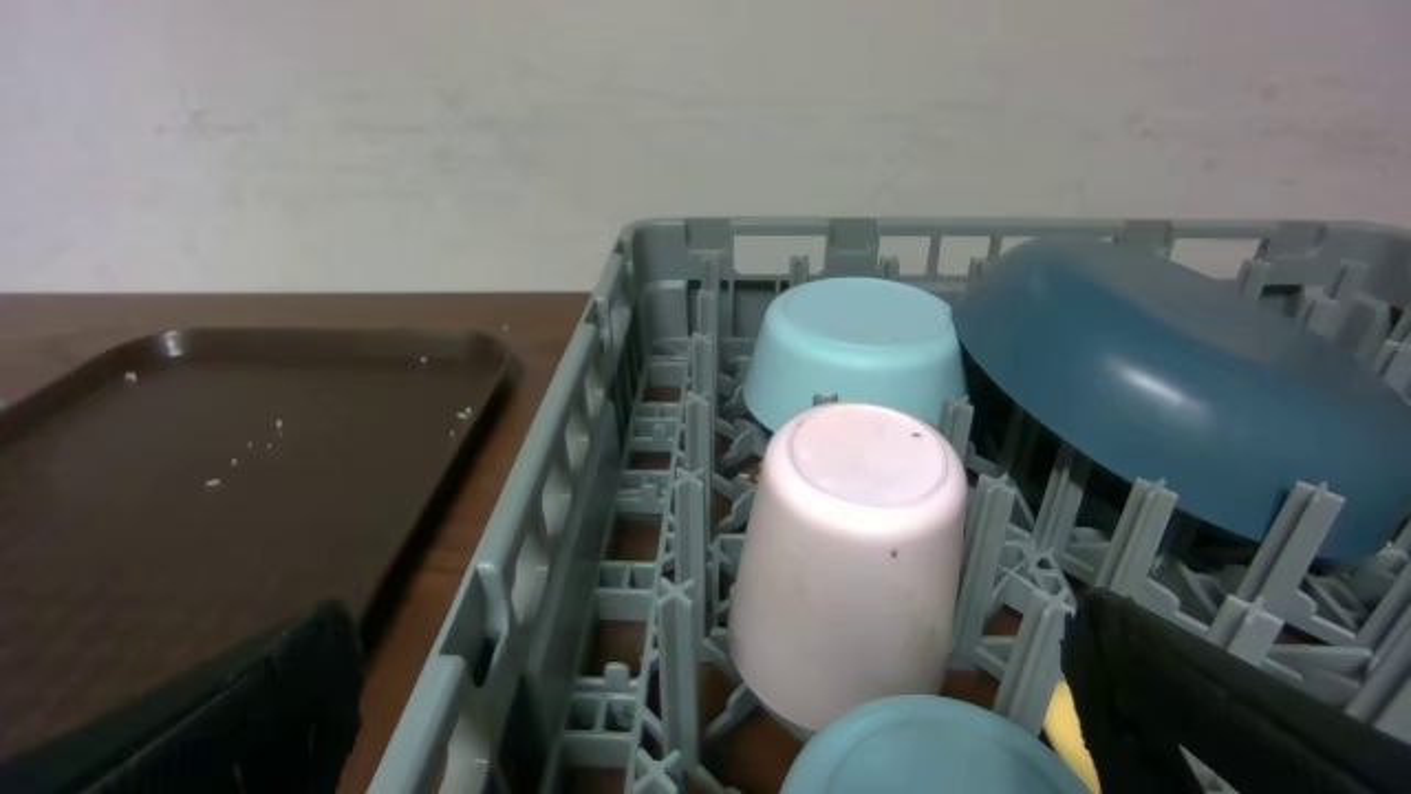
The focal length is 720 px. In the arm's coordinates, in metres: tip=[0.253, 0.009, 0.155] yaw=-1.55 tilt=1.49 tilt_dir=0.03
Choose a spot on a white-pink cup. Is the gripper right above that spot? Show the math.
White-pink cup: pixel (849, 563)
Spot straight below the gripper: below the image
Error right in the image ≈ 0.037 m
Error up in the image ≈ 0.075 m
Image right, in the arm's axes = (cos(yaw), sin(yaw)) = (cos(-1.55), sin(-1.55)) = (0.021, -1.000)
Image up, in the arm's axes = (-sin(yaw), cos(yaw)) = (1.000, 0.021)
Move = error right × image right + error up × image up = 0.037 × (0.021, -1.000) + 0.075 × (1.000, 0.021) = (0.076, -0.035) m
Target = tip + move = (0.253, 0.009) + (0.076, -0.035) = (0.329, -0.026) m
Distance to move = √(0.076² + (-0.035)²) = 0.084 m
Lined up (within 0.02 m)? 0.084 ≥ 0.02, so no
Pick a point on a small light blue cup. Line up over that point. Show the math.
Small light blue cup: pixel (860, 345)
Spot straight below the gripper: below the image
Error right in the image ≈ 0.068 m
Error up in the image ≈ 0.227 m
Image right, in the arm's axes = (cos(yaw), sin(yaw)) = (cos(-1.55), sin(-1.55)) = (0.021, -1.000)
Image up, in the arm's axes = (-sin(yaw), cos(yaw)) = (1.000, 0.021)
Move = error right × image right + error up × image up = 0.068 × (0.021, -1.000) + 0.227 × (1.000, 0.021) = (0.228, -0.063) m
Target = tip + move = (0.253, 0.009) + (0.228, -0.063) = (0.481, -0.054) m
Distance to move = √(0.228² + (-0.063)²) = 0.237 m
Lined up already (within 0.02 m)? 0.237 ≥ 0.02, so no
